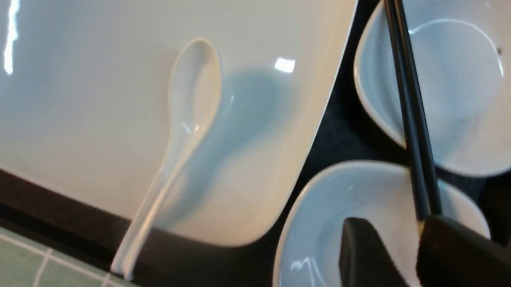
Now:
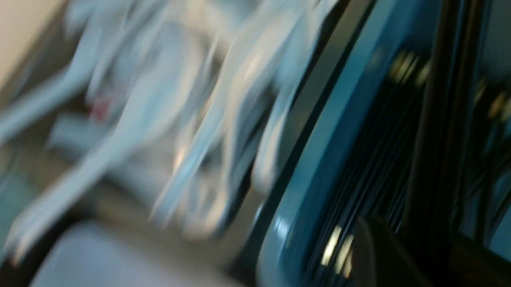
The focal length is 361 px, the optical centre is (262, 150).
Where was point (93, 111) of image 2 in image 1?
out of view
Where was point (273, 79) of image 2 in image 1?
out of view
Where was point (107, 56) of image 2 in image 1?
out of view
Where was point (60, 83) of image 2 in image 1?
out of view
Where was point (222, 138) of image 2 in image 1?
out of view
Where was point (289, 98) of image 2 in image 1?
out of view
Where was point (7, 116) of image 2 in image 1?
out of view
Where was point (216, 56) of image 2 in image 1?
out of view
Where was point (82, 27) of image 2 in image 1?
out of view
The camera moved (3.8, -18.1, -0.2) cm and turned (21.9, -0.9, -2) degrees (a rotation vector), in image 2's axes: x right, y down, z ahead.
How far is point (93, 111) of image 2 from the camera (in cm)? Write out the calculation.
Match in image 1: out of view, so can't triangulate
Depth by eye ≈ 30.2 cm
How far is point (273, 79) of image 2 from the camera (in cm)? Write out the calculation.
Match in image 1: out of view, so can't triangulate
Depth by eye ≈ 27.0 cm
